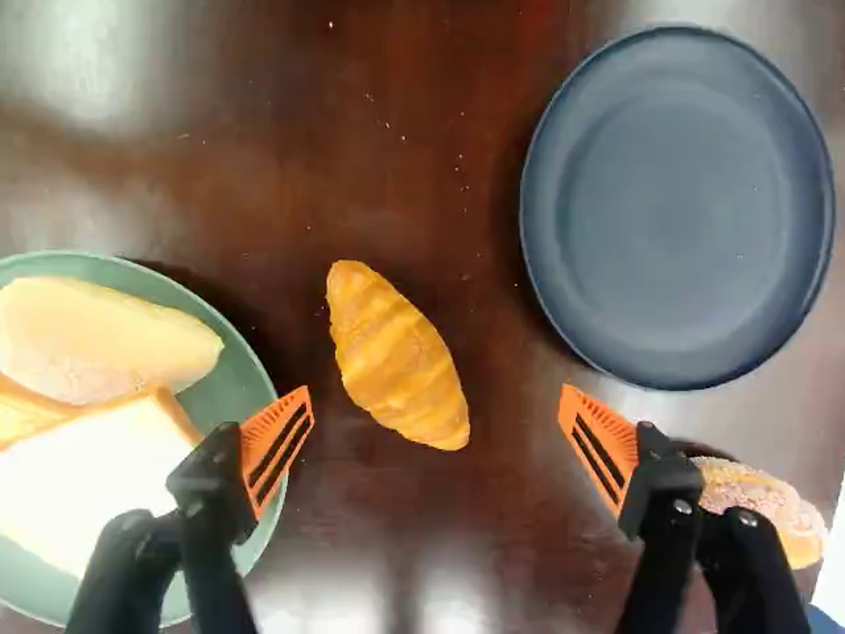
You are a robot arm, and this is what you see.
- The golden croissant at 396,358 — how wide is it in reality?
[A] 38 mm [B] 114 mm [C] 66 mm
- [C] 66 mm
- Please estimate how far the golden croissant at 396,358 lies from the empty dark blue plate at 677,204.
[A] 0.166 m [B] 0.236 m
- [B] 0.236 m
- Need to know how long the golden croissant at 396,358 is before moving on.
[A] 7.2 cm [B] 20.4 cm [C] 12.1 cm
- [C] 12.1 cm
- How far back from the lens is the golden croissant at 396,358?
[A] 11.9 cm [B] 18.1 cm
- [B] 18.1 cm
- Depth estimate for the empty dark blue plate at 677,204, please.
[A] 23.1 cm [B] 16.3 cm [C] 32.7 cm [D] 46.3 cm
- [A] 23.1 cm
